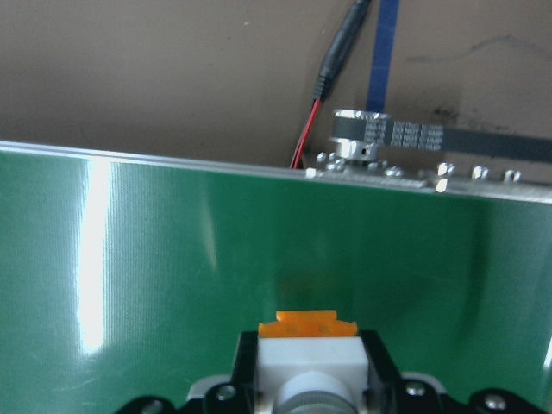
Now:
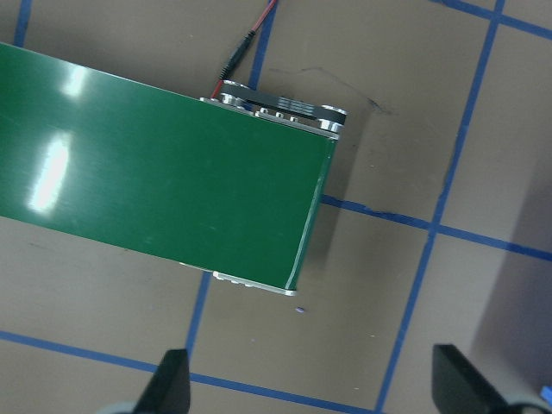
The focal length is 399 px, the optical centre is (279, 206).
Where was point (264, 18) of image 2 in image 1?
out of view
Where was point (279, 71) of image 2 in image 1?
[426, 59]
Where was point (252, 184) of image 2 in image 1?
[440, 323]
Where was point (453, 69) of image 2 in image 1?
out of view
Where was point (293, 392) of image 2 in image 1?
out of view
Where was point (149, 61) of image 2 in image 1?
[176, 90]
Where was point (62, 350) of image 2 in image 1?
out of view
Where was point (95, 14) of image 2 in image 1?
[57, 19]
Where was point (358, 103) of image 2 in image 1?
out of view
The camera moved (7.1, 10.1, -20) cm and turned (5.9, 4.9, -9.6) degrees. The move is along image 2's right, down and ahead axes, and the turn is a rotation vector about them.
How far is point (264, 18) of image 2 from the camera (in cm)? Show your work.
In image 1: out of view, so can't triangulate
Estimated depth: about 42.0 cm
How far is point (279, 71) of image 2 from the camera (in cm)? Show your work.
In image 1: (426, 59)
Lens distortion: small
Without the rotation = (426, 59) rotated by (-5.9, -4.9, 9.6) degrees = (403, 129)
Disparity in x = 403 - 279 = 124 px
Pixels from centre = 403 - 279 = 124 px
Depth = (focal length * move right - pixels from centre * move ahead) / disparity = (399 * 7.1 - 124 * (-20)) / 124 = (2832.9 - (-2480)) / 124 = 5312.9 / 124 = 42.8 cm
